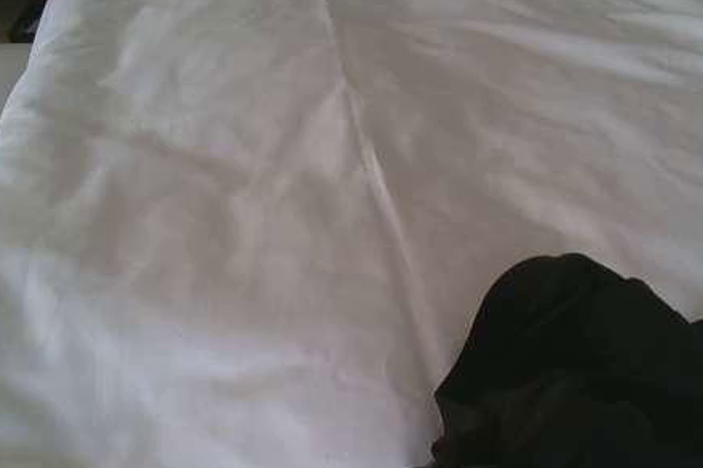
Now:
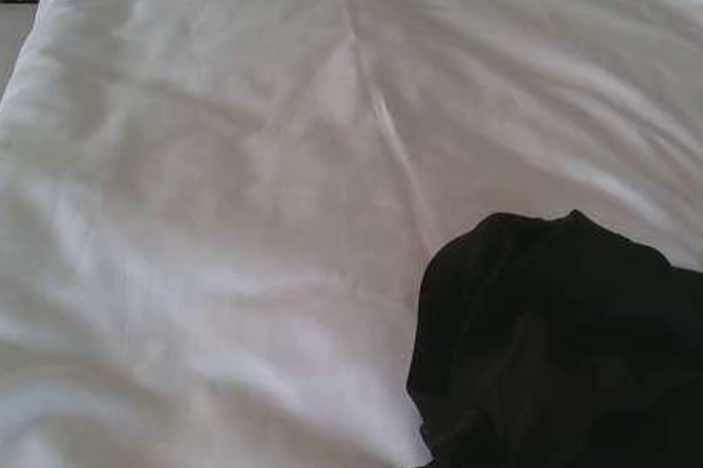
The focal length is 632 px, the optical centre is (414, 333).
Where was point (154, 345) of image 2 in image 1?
[122, 438]
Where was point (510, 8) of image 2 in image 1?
[508, 47]
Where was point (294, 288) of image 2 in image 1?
[273, 371]
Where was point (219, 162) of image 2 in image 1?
[201, 225]
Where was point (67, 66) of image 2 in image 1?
[51, 120]
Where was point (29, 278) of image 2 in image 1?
out of view
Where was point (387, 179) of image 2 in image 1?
[375, 243]
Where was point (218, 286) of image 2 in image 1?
[192, 369]
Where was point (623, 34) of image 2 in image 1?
[625, 71]
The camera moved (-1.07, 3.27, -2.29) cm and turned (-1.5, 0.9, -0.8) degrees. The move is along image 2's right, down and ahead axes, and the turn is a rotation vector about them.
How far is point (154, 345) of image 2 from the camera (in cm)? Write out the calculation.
Same point in image 1: (122, 438)
Lens distortion: small
Without the rotation = (122, 438) rotated by (1.5, -0.9, 0.8) degrees = (110, 418)
Parallax in y = 418 − 345 = 73 px
Pixels from centre = 418 − 333 = 85 px
Depth = (focal length × move down − pixels from centre × move ahead) ÷ parallax = (632 × 3.27 − 85 × (-2.29)) ÷ 73 = (2066.64 − (-194.65)) ÷ 73 = 2261.29 ÷ 73 = 31.0 cm
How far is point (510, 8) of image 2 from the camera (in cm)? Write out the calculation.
Same point in image 1: (508, 47)
Lens distortion: small
Without the rotation = (508, 47) rotated by (1.5, -0.9, 0.8) degrees = (503, 29)
Parallax in y = 29 − 8 = 21 px
Pixels from centre = 29 − 333 = -304 px
Depth = (focal length × move down − pixels from centre × move ahead) ÷ parallax = (632 × 3.27 − (-304) × (-2.29)) ÷ 21 = (2066.64 − 696.16) ÷ 21 = 1370.48 ÷ 21 = 65.3 cm
